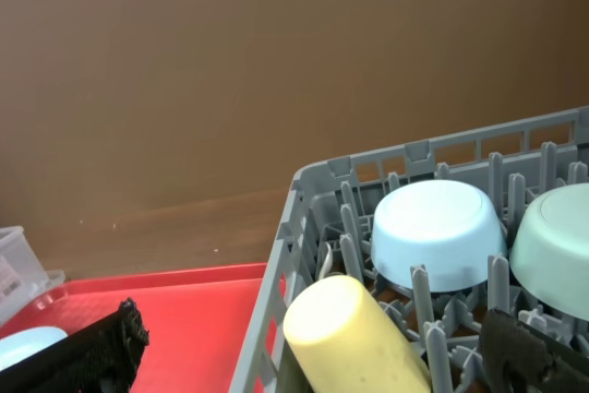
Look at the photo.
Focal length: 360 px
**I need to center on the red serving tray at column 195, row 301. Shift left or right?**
Left, no doubt.

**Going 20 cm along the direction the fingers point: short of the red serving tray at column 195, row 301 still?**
Yes.

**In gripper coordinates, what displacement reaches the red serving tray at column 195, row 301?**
The gripper should go 14.2 cm left, 22.2 cm down and 26.0 cm forward.

